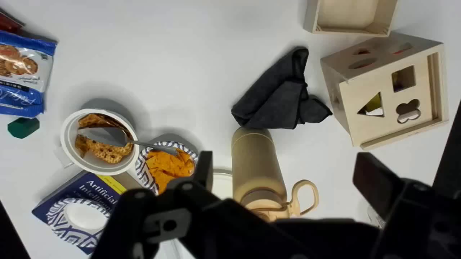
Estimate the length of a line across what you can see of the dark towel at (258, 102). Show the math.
Real span ≈ 16.0 cm
Edges: (232, 113), (307, 85)
Apparent span = √((307 − 232)² + (113 − 85)²) = 80 px
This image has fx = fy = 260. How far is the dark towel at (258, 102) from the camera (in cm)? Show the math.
Distance from the camera = focal length × real span ÷ apparent span = 260 × 16.0 ÷ 80 = 52.0 cm
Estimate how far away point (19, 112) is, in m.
0.527
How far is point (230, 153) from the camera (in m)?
0.621
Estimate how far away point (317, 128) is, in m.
0.591
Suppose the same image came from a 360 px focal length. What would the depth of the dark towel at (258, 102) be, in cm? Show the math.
Distance from the camera = focal length × real span ÷ apparent span = 360 × 16.0 ÷ 80 = 72.0 cm
